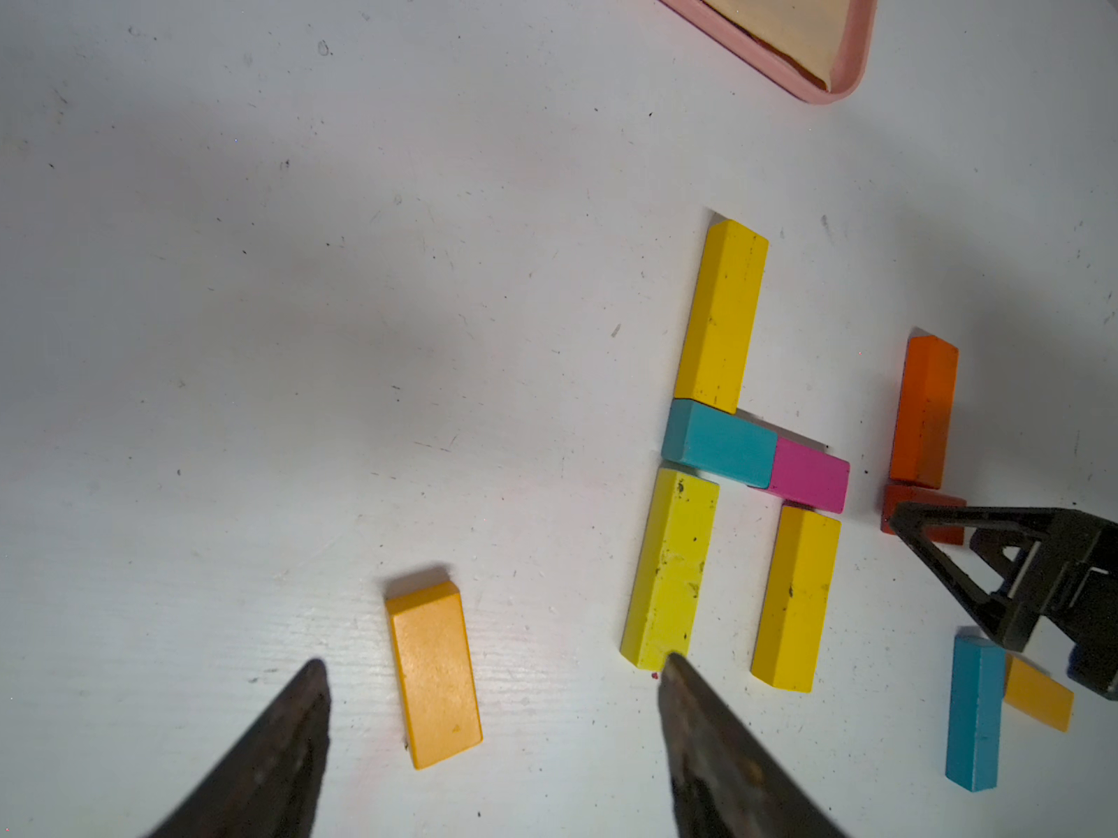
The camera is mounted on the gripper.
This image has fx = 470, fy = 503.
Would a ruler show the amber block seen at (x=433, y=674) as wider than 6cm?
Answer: no
